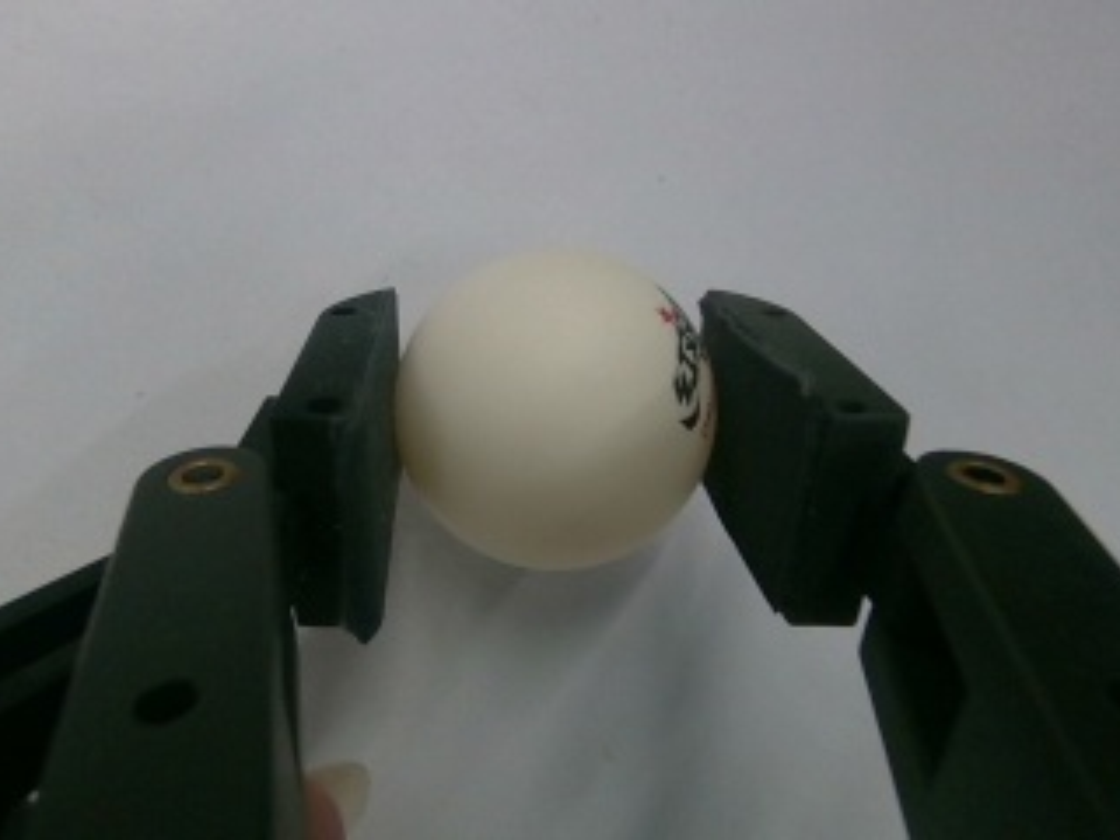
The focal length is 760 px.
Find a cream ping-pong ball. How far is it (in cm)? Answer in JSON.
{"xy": [554, 376], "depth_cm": 8.0}
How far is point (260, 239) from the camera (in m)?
0.126
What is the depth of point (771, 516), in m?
0.088
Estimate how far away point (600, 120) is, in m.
0.156
